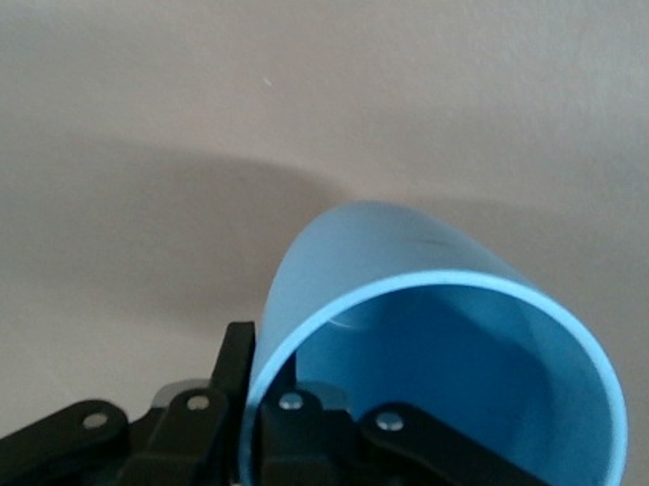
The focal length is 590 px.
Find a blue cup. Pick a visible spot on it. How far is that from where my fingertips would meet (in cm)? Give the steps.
Where the fingertips would meet: pixel (259, 381), depth ≈ 16.4 cm
Blue cup: pixel (391, 307), depth ≈ 23.2 cm
Ahead = object depth - fingertip depth = 23.2 - 16.4 = 6.8 cm
Right of the fingertips ≈ 4.8 cm
Down from the fingertips ≈ -0.3 cm
Total distance = sqrt(ahead^2 + right^2 + down^2) = sqrt(6.8^2 + 4.8^2 + (-0.3)^2) = 8.3 cm
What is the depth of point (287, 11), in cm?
23.1
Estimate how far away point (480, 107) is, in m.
0.238
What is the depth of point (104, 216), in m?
0.246
